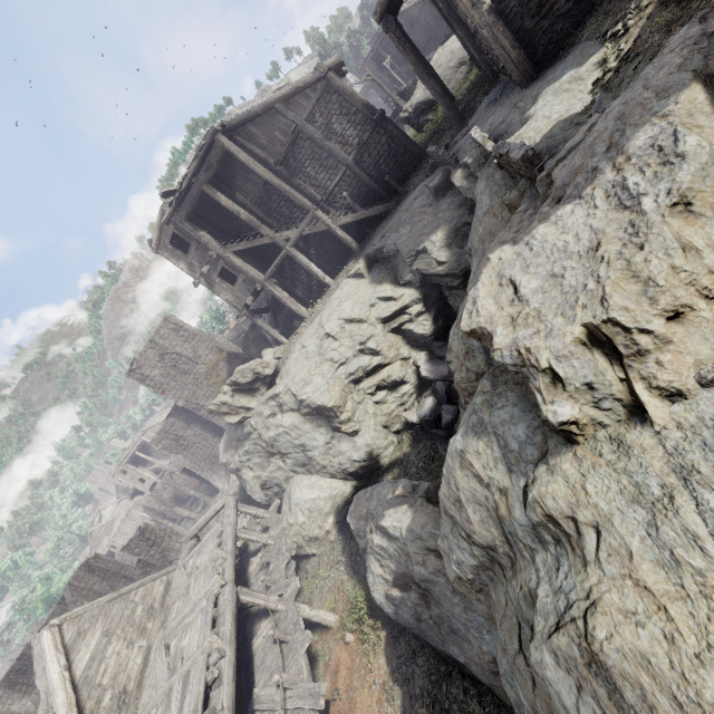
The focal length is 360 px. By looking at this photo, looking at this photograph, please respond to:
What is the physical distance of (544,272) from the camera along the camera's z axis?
3512mm

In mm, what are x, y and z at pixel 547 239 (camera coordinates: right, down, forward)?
(1991, -1232, 3736)

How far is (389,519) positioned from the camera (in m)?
9.41

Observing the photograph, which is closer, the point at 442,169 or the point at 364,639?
the point at 364,639

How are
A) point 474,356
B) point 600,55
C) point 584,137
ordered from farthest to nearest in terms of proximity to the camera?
point 600,55, point 474,356, point 584,137

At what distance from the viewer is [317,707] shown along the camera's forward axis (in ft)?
28.7

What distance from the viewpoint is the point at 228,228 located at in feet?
66.5

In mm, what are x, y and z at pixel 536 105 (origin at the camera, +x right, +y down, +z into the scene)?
(4506, -6331, 8984)

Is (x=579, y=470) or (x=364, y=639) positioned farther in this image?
(x=364, y=639)

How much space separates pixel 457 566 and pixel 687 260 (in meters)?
3.81

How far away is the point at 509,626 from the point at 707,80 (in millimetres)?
5187

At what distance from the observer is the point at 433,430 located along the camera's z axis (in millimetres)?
13125

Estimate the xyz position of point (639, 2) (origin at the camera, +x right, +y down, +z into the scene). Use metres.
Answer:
(5.42, -6.79, 6.84)

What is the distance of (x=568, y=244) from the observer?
3.48 metres

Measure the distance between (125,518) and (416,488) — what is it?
59.9 m

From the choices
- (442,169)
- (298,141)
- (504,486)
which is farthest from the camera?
(298,141)

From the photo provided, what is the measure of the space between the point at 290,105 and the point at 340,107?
2.46 m

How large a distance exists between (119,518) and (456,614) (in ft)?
201

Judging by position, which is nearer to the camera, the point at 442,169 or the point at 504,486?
the point at 504,486

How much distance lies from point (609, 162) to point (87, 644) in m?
15.9

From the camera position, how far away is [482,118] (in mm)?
13047

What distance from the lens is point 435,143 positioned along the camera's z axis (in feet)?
56.3

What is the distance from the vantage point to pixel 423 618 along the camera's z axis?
28.9ft
